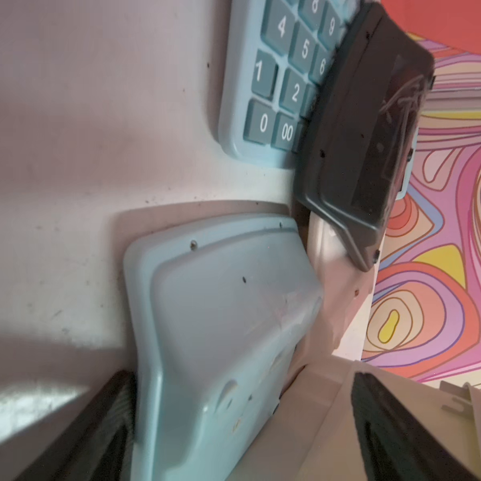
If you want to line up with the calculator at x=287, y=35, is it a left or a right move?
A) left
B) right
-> B) right
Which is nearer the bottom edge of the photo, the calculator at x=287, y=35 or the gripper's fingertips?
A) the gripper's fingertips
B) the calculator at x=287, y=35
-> A) the gripper's fingertips
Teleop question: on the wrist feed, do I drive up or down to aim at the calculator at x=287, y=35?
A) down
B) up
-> B) up
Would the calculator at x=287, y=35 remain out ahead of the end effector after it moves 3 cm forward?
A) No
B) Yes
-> B) Yes
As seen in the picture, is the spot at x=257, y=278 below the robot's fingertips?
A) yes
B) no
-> B) no
